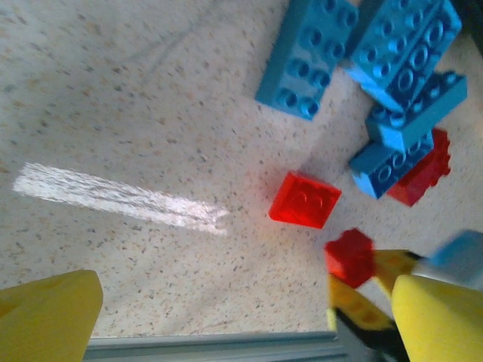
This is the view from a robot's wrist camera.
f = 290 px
(1) Relative to my fingertips, how far to the side is the flat red tile in mm?
Solution: 38 millimetres right.
(2) How far away along the pointing direction is the flat red tile from the gripper fingertips in mm?
Solution: 101 millimetres.
